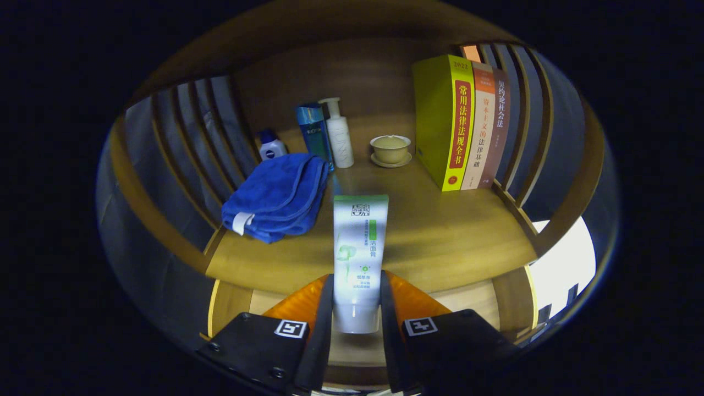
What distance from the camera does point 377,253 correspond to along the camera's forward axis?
0.403 feet

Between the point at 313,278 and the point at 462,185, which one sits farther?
the point at 462,185

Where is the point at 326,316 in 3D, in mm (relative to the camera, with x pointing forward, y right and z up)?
(78, -16, -68)

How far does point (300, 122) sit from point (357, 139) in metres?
0.153

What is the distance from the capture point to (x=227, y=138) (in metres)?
0.299

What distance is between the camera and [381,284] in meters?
0.116

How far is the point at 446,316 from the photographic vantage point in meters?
0.061

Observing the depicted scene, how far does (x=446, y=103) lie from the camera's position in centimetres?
21.1

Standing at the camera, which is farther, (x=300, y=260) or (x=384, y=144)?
(x=384, y=144)

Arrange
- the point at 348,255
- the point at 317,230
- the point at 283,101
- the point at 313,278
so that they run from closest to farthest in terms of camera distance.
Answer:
the point at 348,255 → the point at 313,278 → the point at 317,230 → the point at 283,101

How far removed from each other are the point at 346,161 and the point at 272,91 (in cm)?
27.6

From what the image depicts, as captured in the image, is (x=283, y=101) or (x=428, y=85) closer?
(x=428, y=85)

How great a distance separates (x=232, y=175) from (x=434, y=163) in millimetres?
435

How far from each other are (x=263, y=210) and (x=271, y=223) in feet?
0.084

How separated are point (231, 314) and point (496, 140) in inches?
24.32

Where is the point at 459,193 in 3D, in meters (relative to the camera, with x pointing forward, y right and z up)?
(0.301, 0.195, 0.025)

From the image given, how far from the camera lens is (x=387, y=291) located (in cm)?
10.6

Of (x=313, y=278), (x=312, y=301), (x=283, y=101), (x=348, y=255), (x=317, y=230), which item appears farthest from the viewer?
(x=283, y=101)

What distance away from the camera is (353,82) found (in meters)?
0.301

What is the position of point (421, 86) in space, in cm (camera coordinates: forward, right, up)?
(27.1, 13.1, 27.7)

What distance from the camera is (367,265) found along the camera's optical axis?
121mm

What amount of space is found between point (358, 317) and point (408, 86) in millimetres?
453

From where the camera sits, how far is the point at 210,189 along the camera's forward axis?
0.264 metres
